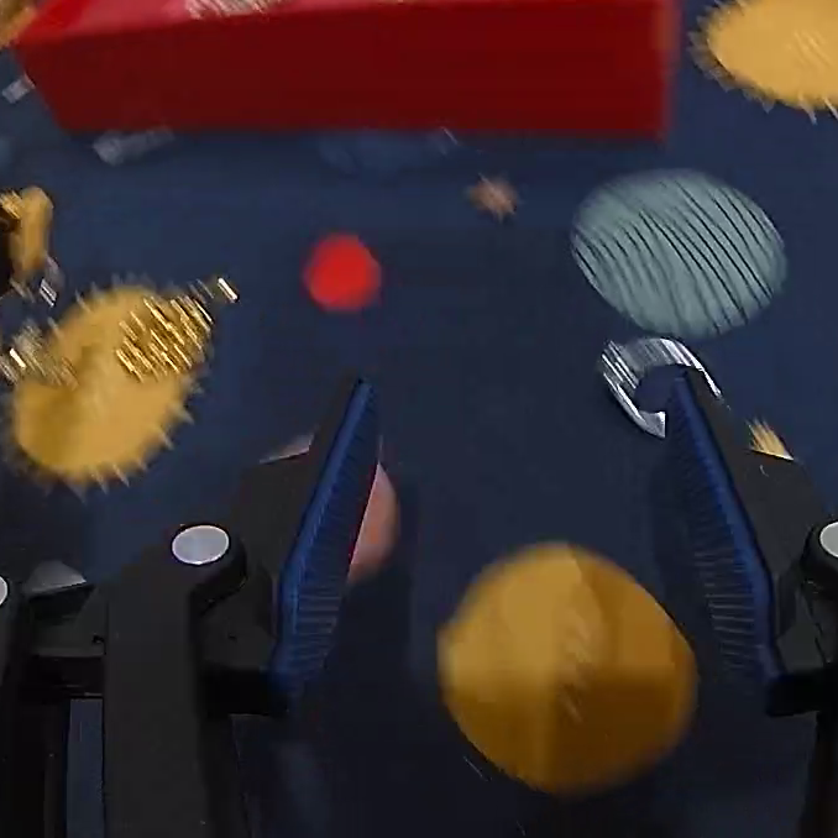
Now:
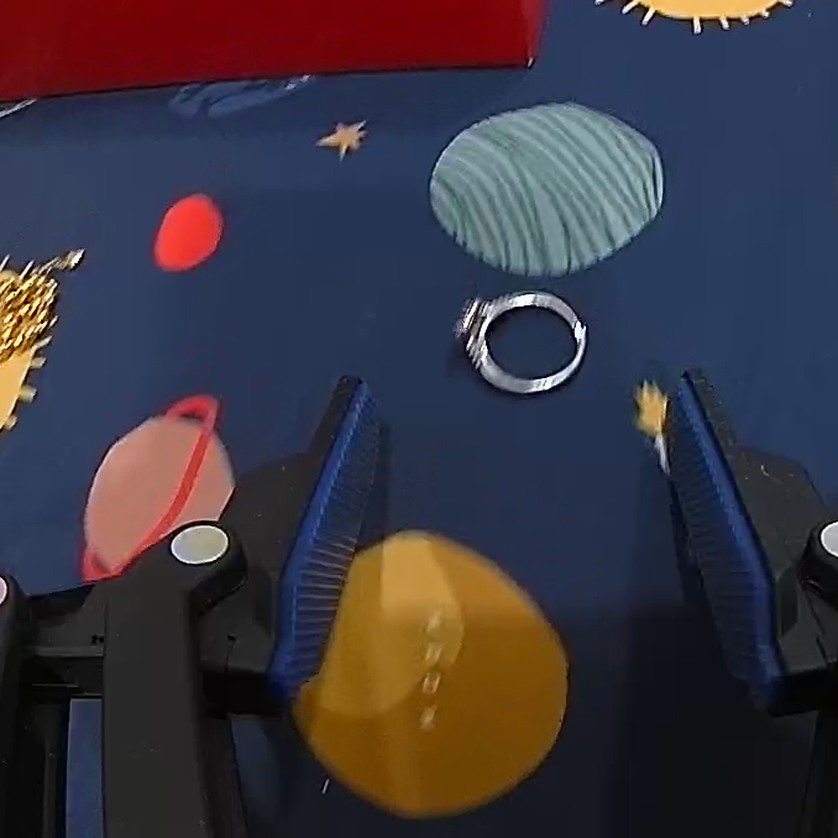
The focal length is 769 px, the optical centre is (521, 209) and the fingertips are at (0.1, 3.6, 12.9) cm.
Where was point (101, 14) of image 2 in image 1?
[239, 62]
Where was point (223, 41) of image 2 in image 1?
[360, 95]
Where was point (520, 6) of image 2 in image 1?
[656, 92]
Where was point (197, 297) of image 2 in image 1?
[356, 334]
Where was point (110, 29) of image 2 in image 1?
[259, 77]
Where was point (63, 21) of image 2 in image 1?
[199, 65]
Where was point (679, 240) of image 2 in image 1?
[795, 307]
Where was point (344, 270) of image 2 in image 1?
[497, 318]
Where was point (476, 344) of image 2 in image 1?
[625, 393]
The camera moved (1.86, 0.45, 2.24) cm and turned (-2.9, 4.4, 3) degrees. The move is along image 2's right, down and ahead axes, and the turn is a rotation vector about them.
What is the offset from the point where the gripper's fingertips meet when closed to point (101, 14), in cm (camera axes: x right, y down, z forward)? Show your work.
In image 1: (239, 62)
Lens distortion: too large to triangulate
Estimated depth ≈ 19.0 cm
Right of the camera ≈ -11.9 cm
Down from the camera ≈ -5.6 cm
Offset = (right, down, depth) − fingertips = (-11.9, -5.6, 19.0) − (0.1, 3.6, 12.9) = (-12.0, -9.2, 6.1) cm
Between the fingers? no
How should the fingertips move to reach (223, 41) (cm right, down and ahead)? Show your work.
In image 1: (360, 95)
Lens distortion: too large to triangulate
Estimated depth ≈ 19.4 cm
Right of the camera ≈ -8.1 cm
Down from the camera ≈ -4.6 cm
Offset = (right, down, depth) − fingertips = (-8.1, -4.6, 19.4) − (0.1, 3.6, 12.9) = (-8.2, -8.2, 6.5) cm
Between the fingers? no
